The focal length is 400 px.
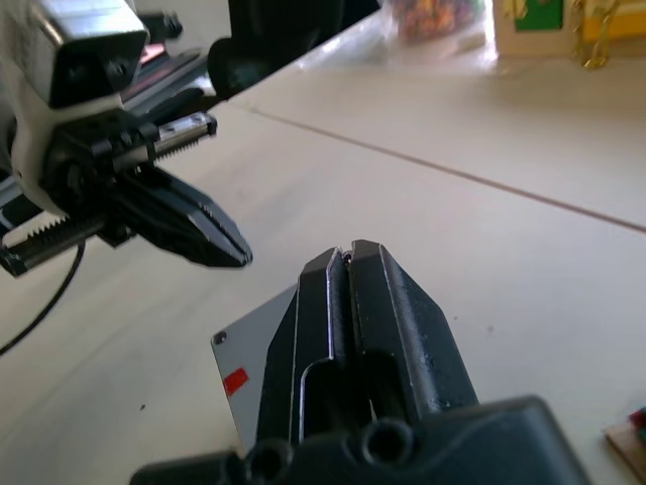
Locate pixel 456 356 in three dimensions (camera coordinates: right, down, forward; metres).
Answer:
(0.021, 0.019, 0.063)

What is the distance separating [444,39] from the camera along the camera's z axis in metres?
0.489

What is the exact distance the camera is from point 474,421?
0.165 ft

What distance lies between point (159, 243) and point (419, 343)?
15.0 centimetres

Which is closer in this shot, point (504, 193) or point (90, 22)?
point (90, 22)

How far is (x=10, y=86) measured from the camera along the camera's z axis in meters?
0.163

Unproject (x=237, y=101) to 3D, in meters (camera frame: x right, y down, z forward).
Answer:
(-0.126, -0.202, 0.580)

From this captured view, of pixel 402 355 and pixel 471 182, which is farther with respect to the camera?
pixel 471 182

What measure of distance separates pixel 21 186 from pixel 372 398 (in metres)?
0.208

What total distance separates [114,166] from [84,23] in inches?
2.24

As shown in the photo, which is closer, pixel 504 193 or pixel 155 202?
pixel 155 202

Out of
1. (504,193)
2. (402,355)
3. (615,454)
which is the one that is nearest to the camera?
(402,355)

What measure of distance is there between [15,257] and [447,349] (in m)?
0.194

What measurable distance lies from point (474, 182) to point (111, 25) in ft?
0.700

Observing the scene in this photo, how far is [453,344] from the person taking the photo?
2.57 inches

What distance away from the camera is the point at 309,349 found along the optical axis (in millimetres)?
66

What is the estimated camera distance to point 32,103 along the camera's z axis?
166 mm

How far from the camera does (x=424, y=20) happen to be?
51.1 centimetres

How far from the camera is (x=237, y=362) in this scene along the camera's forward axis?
0.147 m

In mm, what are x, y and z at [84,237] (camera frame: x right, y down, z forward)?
(-116, -1, 191)

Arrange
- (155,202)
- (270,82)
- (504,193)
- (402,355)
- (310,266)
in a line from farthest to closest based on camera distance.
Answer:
(270,82) → (504,193) → (155,202) → (310,266) → (402,355)

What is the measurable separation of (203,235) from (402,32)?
19.64 inches

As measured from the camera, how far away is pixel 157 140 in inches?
7.62
